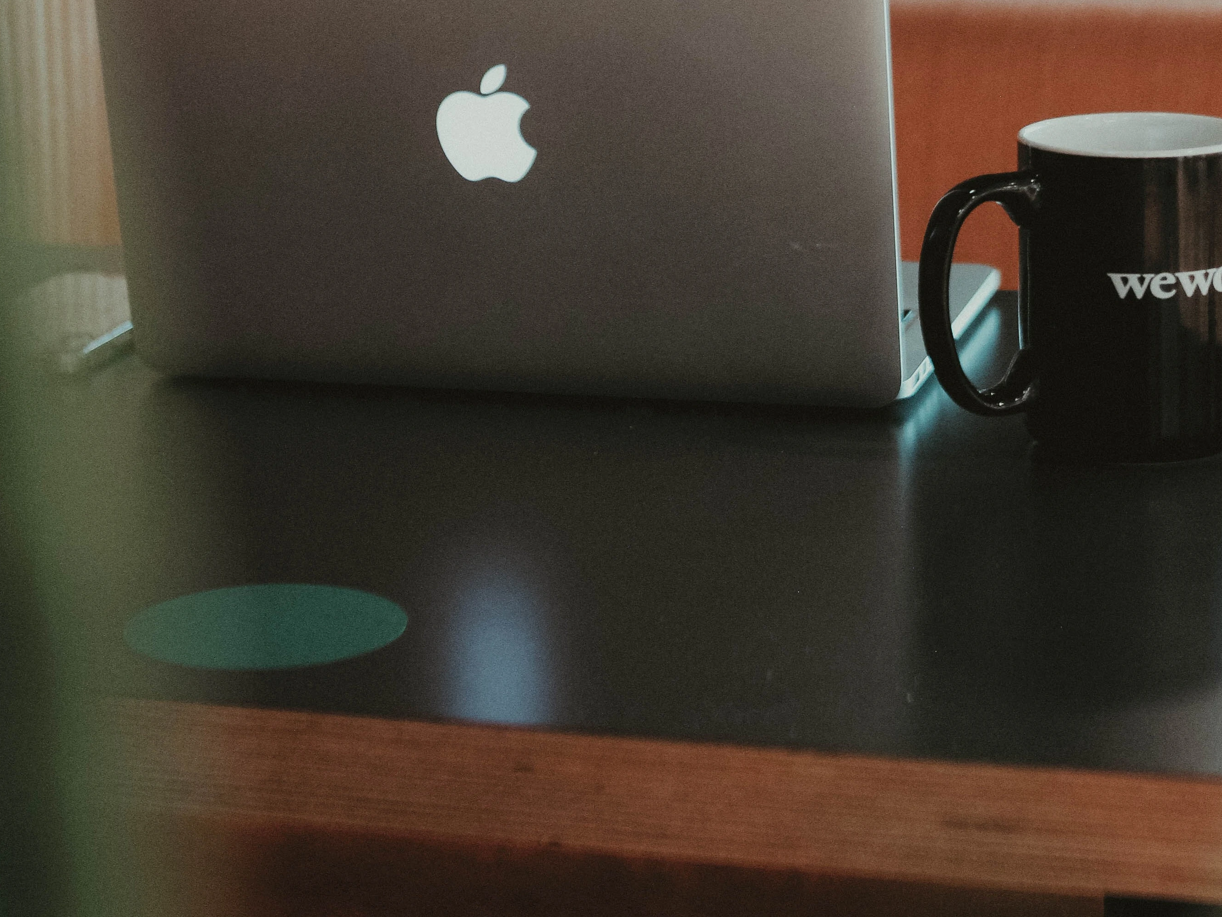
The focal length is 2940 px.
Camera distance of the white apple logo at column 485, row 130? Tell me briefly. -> Looks like 113.4 centimetres.
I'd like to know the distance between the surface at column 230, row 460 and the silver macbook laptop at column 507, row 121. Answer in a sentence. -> My estimate is 16.6 centimetres.
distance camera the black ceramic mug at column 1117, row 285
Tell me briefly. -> Close to 106.2 centimetres.
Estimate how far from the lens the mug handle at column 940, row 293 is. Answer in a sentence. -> It's roughly 108.7 centimetres from the lens.
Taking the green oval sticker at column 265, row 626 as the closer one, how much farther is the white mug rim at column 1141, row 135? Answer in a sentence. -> It's 20.2 centimetres farther away.
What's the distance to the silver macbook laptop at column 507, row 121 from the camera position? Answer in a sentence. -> That's 113.0 centimetres.
